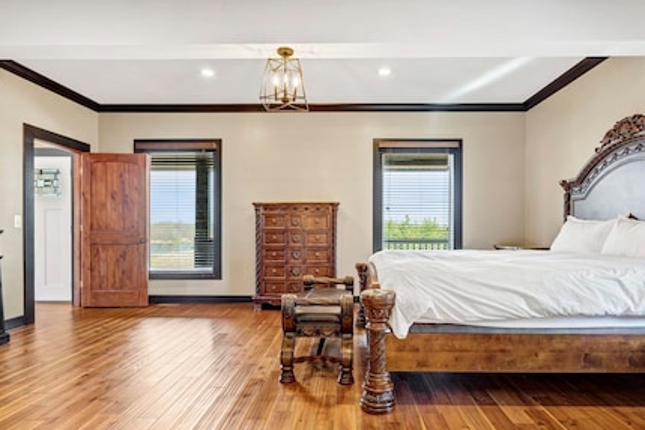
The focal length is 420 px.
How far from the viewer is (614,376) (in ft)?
9.38

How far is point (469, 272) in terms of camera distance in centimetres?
252

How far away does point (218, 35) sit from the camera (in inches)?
125

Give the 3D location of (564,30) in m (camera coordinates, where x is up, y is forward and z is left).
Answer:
(1.32, 3.01, -1.75)

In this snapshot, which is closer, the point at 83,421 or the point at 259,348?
the point at 83,421

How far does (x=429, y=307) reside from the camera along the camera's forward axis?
94.7 inches

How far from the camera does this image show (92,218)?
18.3 feet

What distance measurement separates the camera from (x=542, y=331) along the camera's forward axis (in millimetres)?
2401

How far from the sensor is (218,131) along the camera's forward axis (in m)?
5.89

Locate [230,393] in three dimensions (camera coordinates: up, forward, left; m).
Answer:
(-1.13, 2.62, 0.57)

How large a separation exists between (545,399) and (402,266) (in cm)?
118

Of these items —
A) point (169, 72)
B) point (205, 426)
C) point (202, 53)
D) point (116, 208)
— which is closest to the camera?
point (205, 426)

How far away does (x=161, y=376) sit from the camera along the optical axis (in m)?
2.93

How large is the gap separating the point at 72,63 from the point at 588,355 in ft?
17.0

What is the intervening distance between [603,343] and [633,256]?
903mm

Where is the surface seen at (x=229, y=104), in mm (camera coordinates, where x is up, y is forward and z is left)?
(1484, 5802, 1250)

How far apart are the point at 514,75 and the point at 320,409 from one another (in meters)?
4.06

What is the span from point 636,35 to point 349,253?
12.5 ft

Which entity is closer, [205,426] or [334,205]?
[205,426]

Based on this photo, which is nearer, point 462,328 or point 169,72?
point 462,328

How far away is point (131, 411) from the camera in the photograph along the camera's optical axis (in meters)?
2.38

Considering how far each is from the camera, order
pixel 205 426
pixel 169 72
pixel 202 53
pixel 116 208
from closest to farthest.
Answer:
1. pixel 205 426
2. pixel 202 53
3. pixel 169 72
4. pixel 116 208

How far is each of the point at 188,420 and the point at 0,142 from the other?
3784 millimetres
